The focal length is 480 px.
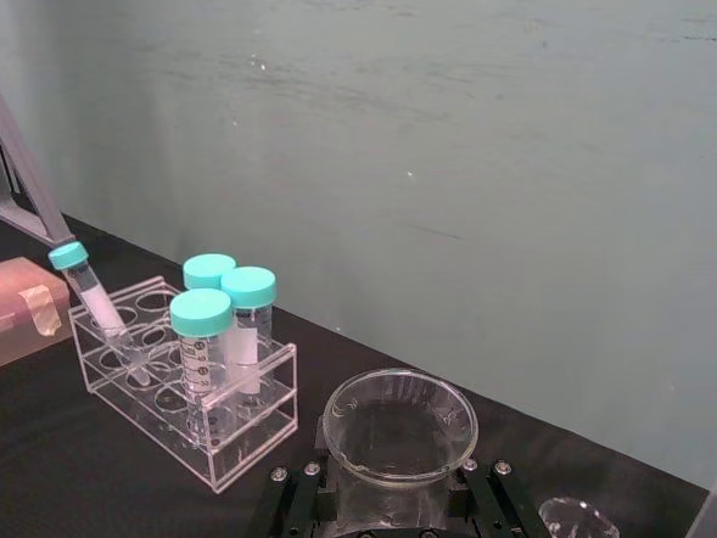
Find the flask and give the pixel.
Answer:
[399,426]

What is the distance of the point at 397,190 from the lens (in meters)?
0.791

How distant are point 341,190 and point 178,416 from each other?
0.597 meters

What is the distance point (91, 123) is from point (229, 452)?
1.200m

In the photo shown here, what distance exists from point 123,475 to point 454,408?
0.853 ft

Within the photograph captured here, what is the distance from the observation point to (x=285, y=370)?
15.32 inches

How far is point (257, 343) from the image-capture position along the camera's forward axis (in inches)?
12.12

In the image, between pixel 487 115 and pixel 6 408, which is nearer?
pixel 6 408

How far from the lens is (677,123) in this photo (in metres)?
0.535

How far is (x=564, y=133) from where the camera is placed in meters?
0.611

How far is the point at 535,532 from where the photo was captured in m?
0.114

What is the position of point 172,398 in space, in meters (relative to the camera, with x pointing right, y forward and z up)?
(-0.134, 0.346, -0.093)

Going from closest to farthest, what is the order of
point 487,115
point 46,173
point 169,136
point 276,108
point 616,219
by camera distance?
point 616,219 < point 487,115 < point 276,108 < point 169,136 < point 46,173

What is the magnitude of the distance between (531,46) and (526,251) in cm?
27.8

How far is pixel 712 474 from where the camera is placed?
0.675 meters

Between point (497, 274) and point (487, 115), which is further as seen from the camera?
point (497, 274)

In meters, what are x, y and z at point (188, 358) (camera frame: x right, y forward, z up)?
(-0.099, 0.279, -0.052)

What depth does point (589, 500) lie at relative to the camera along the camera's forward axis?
1.011ft

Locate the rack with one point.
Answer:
(177, 388)
